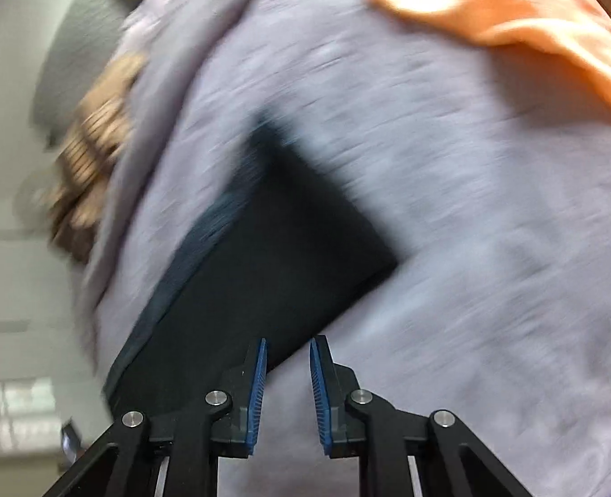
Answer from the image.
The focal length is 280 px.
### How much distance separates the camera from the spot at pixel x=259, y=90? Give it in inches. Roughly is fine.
8 inches

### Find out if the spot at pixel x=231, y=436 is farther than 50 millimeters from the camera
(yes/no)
Yes

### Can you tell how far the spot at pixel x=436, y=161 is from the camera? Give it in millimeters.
133 millimeters

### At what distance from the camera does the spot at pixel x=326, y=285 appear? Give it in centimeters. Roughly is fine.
17 centimeters

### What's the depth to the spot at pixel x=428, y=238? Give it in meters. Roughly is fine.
0.14 meters

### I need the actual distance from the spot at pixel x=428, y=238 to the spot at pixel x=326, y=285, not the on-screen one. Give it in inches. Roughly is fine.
3 inches

